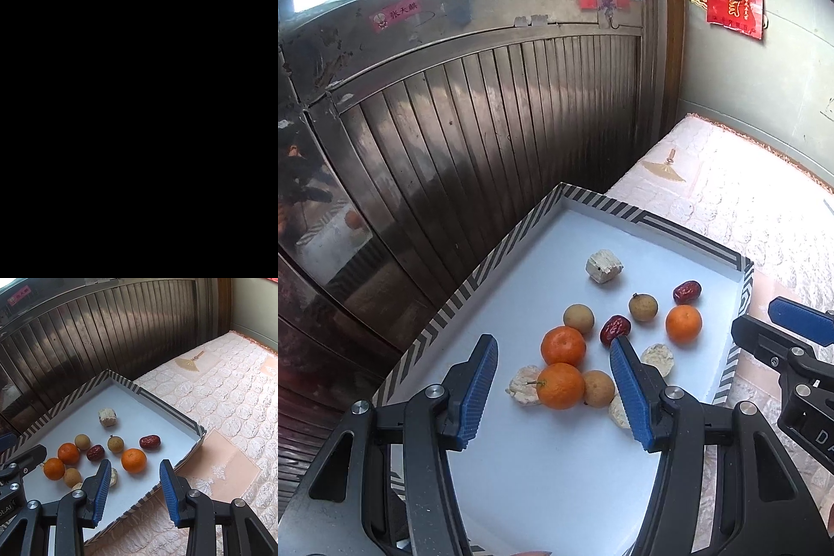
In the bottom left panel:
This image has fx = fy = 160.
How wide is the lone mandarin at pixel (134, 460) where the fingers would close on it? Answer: Maybe 32 mm.
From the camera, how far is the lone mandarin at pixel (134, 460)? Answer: It's about 184 mm away.
